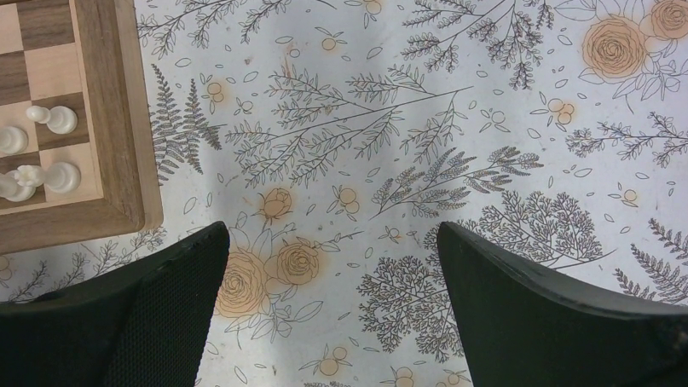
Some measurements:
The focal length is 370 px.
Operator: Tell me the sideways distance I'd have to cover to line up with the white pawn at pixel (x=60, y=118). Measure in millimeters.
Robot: left by 154 mm
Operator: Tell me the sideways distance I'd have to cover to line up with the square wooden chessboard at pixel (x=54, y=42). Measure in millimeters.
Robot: left by 164 mm
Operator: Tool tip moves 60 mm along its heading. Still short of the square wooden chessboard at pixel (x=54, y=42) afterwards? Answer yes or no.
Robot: yes
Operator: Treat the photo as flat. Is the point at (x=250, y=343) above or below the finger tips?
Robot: below
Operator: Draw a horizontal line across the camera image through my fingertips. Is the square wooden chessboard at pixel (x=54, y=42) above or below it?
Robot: above
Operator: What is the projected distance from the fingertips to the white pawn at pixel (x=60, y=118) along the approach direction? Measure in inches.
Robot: 3.1 in
